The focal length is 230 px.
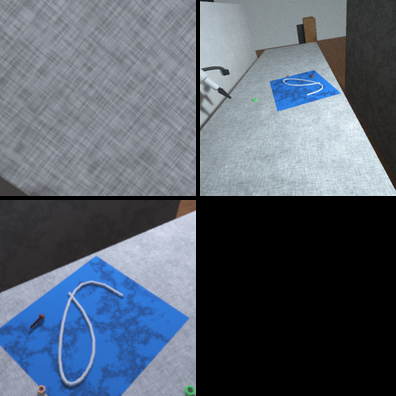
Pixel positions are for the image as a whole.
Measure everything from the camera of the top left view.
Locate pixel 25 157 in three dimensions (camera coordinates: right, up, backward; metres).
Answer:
(-0.043, -0.035, -0.131)

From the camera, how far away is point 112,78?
136mm

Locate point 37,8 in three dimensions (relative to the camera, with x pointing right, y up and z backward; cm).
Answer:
(-3.3, 4.9, -12.1)

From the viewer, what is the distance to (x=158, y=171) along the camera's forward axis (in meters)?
0.151

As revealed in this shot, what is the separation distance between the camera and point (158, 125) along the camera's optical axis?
0.147 metres

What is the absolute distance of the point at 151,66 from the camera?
0.460 ft

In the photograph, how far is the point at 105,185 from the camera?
0.474 ft

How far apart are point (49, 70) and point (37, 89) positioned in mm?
13

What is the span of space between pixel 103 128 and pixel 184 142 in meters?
0.055

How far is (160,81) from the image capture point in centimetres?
14.3

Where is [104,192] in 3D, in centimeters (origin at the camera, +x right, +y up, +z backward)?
(0.4, -5.9, -14.5)

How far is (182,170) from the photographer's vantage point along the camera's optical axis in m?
0.155

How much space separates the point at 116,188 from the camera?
0.146 m

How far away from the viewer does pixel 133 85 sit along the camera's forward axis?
139 mm
